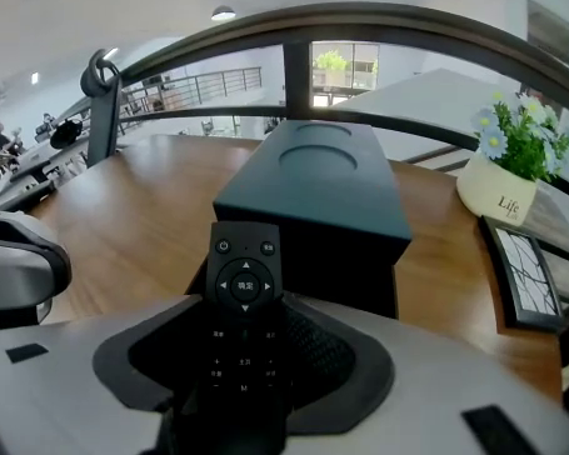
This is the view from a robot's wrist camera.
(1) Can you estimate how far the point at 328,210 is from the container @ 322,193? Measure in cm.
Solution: 2.1
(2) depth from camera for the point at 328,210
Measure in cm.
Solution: 13.8
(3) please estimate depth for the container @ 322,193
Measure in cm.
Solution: 15.2
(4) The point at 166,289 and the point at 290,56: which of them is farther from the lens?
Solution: point at 290,56
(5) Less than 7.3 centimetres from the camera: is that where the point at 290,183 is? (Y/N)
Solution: N
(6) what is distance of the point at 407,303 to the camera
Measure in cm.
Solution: 15.8
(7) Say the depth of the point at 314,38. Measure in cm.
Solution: 27.8
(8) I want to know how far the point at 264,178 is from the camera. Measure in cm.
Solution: 16.8
